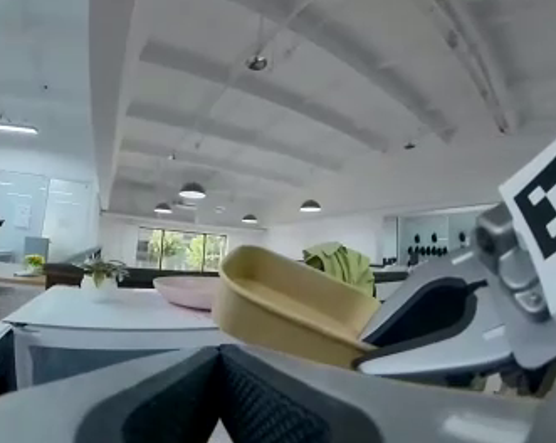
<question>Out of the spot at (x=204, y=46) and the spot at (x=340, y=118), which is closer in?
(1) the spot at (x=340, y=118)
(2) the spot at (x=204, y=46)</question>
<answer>2</answer>
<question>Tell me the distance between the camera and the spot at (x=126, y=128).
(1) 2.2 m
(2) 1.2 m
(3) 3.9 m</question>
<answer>3</answer>
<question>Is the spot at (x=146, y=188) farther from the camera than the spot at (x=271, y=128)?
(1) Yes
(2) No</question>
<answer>1</answer>
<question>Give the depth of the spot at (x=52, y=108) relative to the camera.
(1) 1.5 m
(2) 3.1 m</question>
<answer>2</answer>
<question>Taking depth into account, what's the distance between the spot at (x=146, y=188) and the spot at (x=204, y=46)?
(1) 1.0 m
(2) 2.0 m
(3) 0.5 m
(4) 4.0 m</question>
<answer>4</answer>
